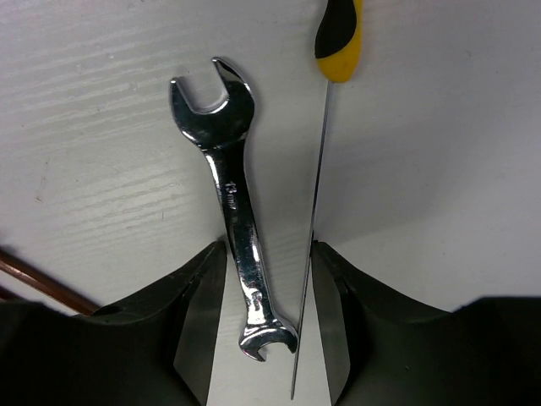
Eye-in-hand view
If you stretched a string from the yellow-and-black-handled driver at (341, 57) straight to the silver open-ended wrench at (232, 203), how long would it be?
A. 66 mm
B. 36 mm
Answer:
A. 66 mm
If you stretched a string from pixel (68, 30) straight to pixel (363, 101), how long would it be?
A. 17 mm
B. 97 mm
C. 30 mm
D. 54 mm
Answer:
B. 97 mm
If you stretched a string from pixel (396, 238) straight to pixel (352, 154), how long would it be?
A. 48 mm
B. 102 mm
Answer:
A. 48 mm
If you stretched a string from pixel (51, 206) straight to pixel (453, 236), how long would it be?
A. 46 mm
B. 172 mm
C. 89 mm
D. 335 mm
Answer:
B. 172 mm
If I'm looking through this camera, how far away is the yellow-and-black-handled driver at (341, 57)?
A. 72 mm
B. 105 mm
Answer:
B. 105 mm
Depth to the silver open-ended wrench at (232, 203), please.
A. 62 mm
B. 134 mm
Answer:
B. 134 mm
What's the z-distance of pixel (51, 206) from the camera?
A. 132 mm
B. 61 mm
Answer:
A. 132 mm
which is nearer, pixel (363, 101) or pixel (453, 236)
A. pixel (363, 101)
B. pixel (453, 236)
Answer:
A. pixel (363, 101)
